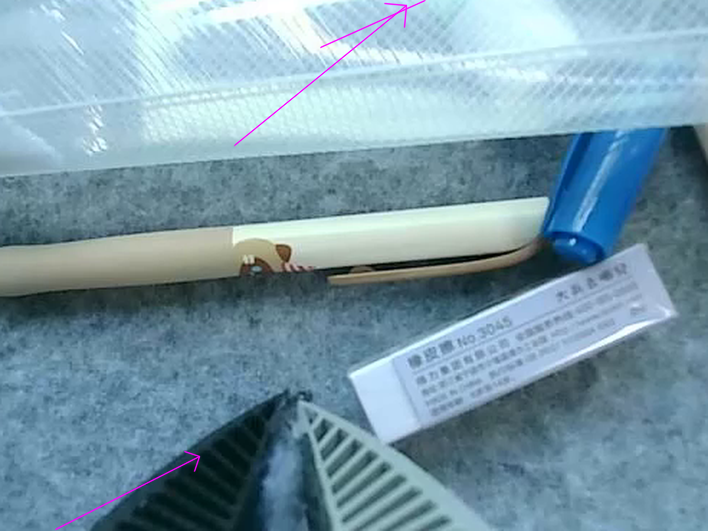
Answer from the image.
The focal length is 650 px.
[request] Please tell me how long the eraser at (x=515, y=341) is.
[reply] Approximately 2.4 in.
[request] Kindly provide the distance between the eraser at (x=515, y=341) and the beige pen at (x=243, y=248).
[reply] Approximately 2.2 in.
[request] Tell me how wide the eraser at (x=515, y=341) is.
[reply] Approximately 0.6 in.
